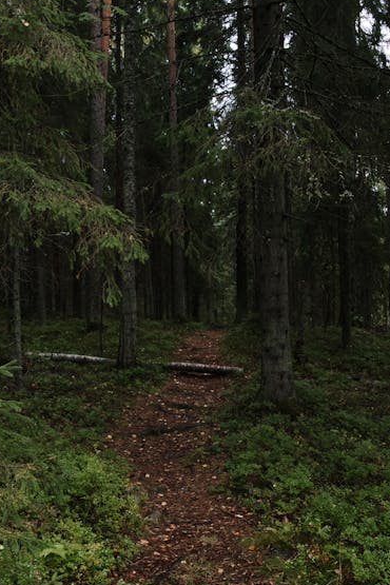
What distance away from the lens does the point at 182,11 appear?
19.8m

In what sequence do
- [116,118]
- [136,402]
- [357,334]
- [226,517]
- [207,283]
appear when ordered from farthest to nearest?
[207,283], [116,118], [357,334], [136,402], [226,517]

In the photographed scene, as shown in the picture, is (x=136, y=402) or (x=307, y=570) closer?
(x=307, y=570)

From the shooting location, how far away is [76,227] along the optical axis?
209 inches

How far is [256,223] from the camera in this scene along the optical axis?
9235mm

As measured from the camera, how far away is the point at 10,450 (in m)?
4.27

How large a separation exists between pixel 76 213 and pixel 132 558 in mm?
3876

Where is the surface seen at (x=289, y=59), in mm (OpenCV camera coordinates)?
(1787, -4409, 9301)

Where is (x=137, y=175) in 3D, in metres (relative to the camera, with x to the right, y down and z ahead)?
(-2.68, -5.42, 22.48)

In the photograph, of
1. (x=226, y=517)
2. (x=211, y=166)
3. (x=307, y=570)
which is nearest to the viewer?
(x=307, y=570)

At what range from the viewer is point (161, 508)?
6.25 m

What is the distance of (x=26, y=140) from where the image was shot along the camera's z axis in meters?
6.08

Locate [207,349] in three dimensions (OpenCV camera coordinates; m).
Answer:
(0.40, 1.90, 15.82)

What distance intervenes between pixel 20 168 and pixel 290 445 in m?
5.36

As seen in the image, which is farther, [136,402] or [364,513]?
[136,402]

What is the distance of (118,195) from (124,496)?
1333cm

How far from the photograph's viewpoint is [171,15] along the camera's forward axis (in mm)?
16356

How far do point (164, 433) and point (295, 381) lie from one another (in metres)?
3.31

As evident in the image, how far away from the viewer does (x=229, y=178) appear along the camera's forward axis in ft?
24.7

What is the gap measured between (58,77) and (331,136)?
4.20 m

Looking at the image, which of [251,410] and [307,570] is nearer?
[307,570]

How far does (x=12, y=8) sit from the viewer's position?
515cm

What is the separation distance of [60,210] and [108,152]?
16.3 meters
